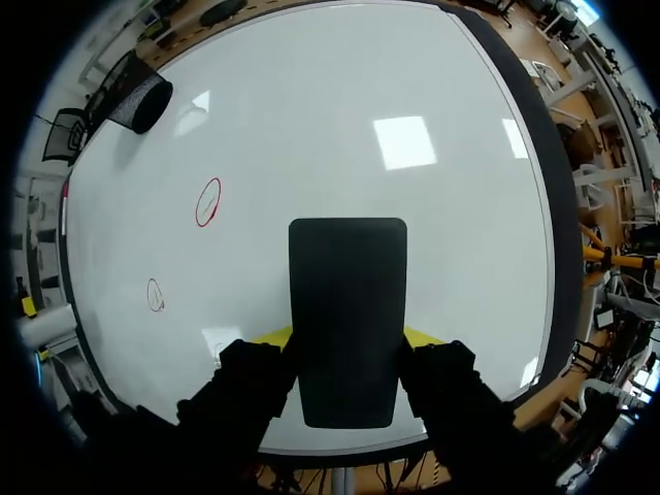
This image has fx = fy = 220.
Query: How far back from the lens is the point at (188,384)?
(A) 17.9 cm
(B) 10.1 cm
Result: A
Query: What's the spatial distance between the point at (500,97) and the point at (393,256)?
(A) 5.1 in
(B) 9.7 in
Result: B
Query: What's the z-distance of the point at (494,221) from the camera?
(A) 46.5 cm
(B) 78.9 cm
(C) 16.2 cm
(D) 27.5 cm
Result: C
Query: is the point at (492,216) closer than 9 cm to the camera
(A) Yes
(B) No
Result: B
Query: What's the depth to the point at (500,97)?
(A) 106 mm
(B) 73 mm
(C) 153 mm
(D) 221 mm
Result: C
